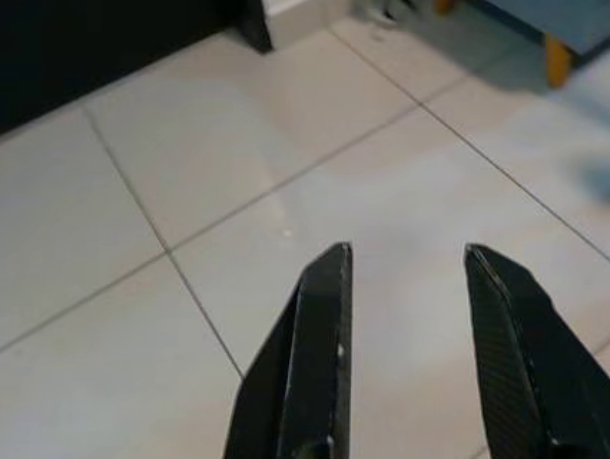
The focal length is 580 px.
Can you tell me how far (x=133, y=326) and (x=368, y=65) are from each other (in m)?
0.659

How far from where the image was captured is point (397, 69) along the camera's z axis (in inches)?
44.09

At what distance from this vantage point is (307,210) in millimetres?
941

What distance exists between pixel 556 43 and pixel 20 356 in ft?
3.177

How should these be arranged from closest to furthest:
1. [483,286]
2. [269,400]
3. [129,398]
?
1. [269,400]
2. [483,286]
3. [129,398]

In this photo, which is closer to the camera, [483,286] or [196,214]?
[483,286]

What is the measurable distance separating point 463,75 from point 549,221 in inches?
14.54

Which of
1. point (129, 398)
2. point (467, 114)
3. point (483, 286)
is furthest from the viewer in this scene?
point (467, 114)

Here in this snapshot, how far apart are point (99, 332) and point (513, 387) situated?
869mm

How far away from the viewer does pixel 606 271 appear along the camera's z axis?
2.659 feet

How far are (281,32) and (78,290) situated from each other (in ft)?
2.075

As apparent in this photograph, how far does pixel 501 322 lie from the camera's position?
0.277ft

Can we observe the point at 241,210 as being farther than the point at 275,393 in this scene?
Yes

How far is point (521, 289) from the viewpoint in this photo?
8.7 cm

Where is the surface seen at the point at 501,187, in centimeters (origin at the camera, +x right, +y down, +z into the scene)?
(32.3, -7.0, 91.3)

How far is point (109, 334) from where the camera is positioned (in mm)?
871

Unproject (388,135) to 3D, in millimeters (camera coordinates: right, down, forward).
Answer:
(151, -170, 1014)

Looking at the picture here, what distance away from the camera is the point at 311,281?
3.56 inches

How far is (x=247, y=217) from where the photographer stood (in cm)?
95.1

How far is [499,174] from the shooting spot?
92.8 centimetres

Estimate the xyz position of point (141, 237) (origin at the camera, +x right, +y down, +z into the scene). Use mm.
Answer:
(-263, 10, 959)

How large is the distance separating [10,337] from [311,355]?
93.4 cm
